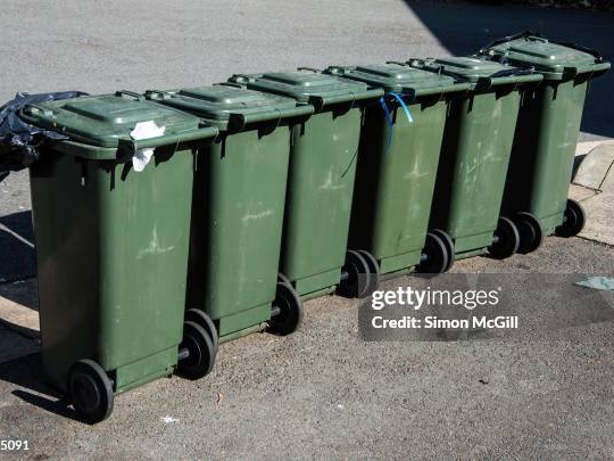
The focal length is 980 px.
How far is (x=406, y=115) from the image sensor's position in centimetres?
639

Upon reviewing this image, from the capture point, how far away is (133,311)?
16.2 ft

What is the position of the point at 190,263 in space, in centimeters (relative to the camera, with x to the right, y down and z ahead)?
(-66, 19, 550)

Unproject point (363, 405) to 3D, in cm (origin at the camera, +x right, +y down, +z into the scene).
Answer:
(31, 96, 535)

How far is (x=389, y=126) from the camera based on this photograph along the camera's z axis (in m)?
6.33

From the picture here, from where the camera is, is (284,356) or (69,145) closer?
(69,145)

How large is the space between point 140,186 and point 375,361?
6.25 feet

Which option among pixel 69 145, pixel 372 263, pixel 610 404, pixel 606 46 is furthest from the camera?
pixel 606 46

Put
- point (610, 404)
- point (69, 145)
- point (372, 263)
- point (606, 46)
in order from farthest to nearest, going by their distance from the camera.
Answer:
point (606, 46)
point (372, 263)
point (610, 404)
point (69, 145)

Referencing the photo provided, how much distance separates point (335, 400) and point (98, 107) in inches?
79.7

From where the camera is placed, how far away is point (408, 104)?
6.36m

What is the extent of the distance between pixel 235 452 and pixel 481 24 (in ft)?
47.3

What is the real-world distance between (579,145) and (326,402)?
227 inches

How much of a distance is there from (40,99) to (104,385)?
159 cm

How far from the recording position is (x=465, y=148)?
6.96 metres

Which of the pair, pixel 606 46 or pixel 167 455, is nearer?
pixel 167 455

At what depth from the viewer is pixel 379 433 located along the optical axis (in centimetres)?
509

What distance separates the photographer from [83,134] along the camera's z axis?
4668mm

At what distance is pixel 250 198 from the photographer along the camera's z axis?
5473 millimetres

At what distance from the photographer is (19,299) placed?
6171mm

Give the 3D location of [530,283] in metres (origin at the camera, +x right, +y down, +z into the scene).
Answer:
(1.64, 0.39, 7.20)

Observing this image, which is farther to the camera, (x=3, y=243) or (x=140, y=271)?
(x=3, y=243)

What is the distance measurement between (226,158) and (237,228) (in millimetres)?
414
